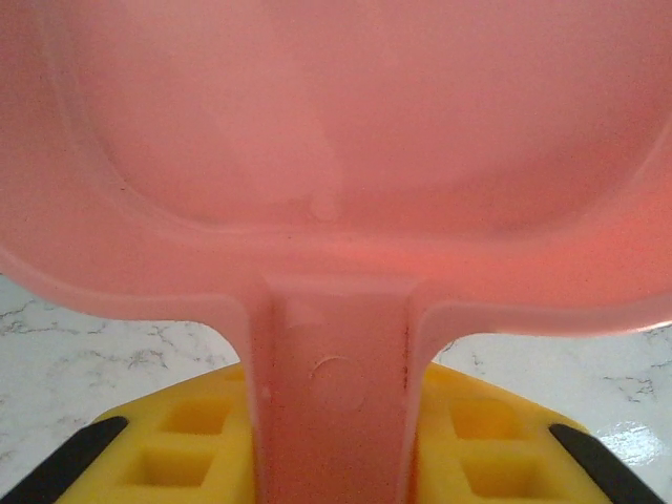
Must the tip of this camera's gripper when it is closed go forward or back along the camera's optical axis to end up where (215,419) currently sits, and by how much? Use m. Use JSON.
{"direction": "back", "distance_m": 0.024}

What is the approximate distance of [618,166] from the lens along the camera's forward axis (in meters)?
0.077

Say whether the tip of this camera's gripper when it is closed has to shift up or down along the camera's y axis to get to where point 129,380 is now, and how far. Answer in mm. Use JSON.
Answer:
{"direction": "down", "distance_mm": 54}

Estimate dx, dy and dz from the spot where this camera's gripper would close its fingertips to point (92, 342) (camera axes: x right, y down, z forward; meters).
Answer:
(-0.157, 0.030, 0.167)

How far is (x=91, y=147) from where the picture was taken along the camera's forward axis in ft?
0.290

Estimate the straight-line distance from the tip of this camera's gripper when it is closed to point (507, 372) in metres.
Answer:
0.187

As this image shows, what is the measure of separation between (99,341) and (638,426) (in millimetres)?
334

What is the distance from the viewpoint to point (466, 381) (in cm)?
7.7

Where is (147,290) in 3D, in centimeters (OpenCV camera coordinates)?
(-2.9, 0.6, 6.3)

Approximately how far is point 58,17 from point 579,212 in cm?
11.1

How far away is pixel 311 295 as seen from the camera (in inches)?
2.44

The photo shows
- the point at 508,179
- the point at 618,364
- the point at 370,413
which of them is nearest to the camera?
the point at 370,413

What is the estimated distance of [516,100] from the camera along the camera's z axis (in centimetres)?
7.9

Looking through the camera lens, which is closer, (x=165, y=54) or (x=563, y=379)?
(x=165, y=54)

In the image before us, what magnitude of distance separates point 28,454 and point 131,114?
282mm

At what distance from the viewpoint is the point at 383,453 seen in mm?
62

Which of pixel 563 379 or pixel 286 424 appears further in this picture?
pixel 563 379

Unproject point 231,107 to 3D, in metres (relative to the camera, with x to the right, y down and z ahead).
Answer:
(-0.022, -0.030, 0.086)

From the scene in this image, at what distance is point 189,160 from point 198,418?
0.174ft

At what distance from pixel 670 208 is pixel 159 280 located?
8.4cm

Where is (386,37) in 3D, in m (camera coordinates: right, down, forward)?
(0.010, -0.042, 0.080)

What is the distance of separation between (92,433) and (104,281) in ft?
0.074

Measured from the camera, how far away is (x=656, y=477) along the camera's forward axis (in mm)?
237

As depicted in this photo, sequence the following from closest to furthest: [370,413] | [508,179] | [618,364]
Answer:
1. [370,413]
2. [508,179]
3. [618,364]

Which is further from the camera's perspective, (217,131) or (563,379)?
(563,379)

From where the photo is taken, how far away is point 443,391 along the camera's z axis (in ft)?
0.239

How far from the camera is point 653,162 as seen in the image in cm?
7.4
